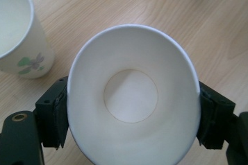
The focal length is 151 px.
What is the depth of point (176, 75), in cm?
9.1
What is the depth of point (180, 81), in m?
0.090
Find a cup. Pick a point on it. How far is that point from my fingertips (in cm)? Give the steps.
Where the fingertips would meet: at (123, 93), depth ≈ 11.4 cm
Cup: at (133, 93), depth ≈ 13.0 cm
Forward = object depth - fingertip depth = 13.0 - 11.4 = 1.6 cm
Right of the fingertips ≈ 1.0 cm
Down from the fingertips ≈ 0.2 cm
Total distance = √(forward² + right² + down²) = √(1.6² + 1.0² + 0.2²) = 1.9 cm
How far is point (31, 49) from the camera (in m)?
0.122
